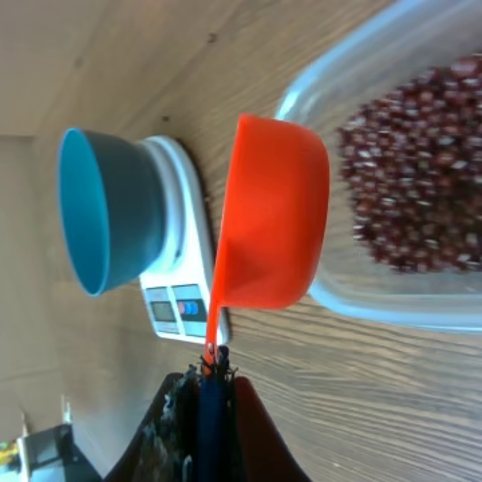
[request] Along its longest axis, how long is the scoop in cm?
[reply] 5.8 cm
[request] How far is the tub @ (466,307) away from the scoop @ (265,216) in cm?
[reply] 8.0 cm
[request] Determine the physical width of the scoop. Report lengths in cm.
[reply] 3.1 cm
